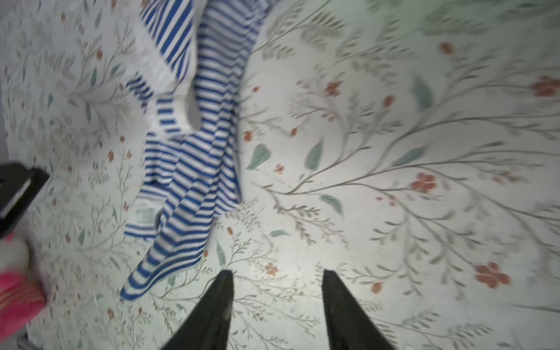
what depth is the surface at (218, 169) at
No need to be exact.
198 mm
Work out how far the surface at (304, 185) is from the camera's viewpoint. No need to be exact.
194 mm
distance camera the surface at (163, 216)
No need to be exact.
192 mm
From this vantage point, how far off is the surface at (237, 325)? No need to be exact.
233 mm
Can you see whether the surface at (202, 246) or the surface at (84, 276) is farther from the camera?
The surface at (84, 276)
